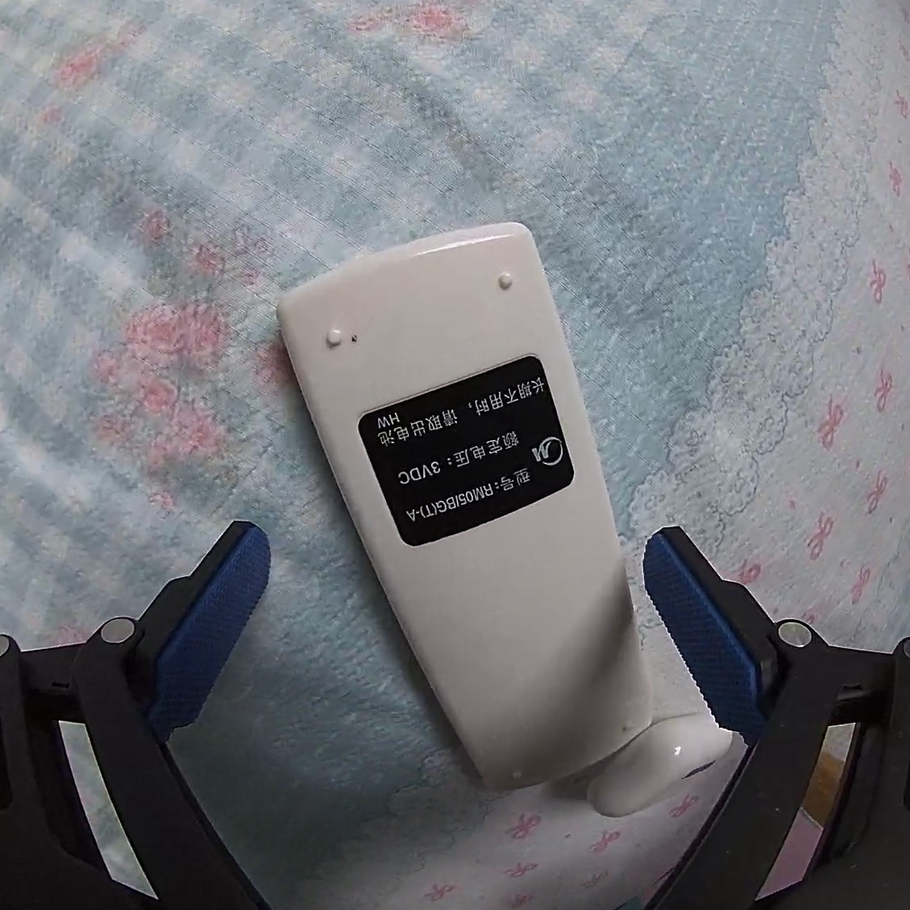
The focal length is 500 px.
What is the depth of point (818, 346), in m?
0.12
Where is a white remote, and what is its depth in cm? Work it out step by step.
Position in the image: (459, 498)
Edge pixels: (366, 549), (601, 470)
Span in pixels = √((601 - 366)² + (549 - 470)²) = 248 px
Real span ≈ 4.8 cm
Distance from the camera = focal length · real span / span in pixels = 500 · 4.8 / 248 = 9.7 cm
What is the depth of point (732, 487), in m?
0.11
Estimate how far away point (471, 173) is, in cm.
9.6
